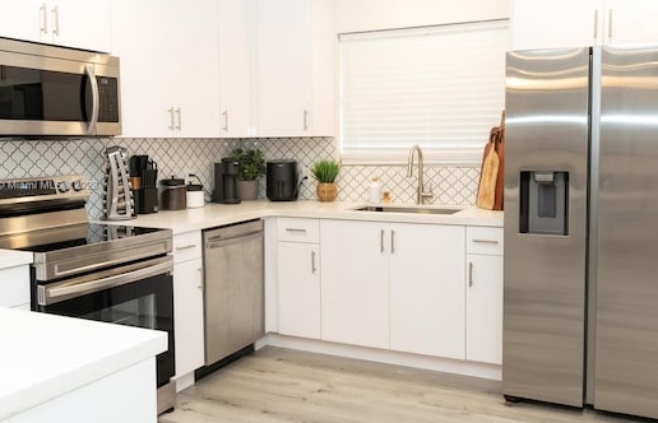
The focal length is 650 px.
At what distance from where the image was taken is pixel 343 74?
4.48 meters

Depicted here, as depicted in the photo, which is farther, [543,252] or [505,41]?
[505,41]

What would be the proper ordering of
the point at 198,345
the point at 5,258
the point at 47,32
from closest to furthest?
the point at 5,258 → the point at 47,32 → the point at 198,345

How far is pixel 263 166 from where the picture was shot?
463 centimetres

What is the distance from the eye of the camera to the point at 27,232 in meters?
3.05

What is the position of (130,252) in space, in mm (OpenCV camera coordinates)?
(-893, 186, 2969)

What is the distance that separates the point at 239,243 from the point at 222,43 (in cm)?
126

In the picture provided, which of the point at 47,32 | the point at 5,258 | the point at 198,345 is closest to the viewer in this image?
the point at 5,258

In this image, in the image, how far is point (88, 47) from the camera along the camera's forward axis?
122 inches

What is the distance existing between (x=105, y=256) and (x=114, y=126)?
704 mm

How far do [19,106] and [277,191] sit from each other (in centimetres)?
192

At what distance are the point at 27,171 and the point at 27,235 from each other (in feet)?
1.15

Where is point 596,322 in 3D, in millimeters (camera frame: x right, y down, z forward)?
(1242, 518, 3021)

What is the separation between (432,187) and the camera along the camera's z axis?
421 centimetres

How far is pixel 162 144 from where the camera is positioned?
4088mm

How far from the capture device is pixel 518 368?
3214mm

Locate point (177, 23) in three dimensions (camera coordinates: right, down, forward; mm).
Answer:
(-849, -1057, 3661)

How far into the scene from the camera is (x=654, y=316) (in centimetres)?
289

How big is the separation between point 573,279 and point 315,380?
1476mm

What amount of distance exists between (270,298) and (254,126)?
3.74 feet

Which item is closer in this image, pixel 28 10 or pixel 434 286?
pixel 28 10

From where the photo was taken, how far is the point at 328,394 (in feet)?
11.2

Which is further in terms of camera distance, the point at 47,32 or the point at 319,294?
the point at 319,294
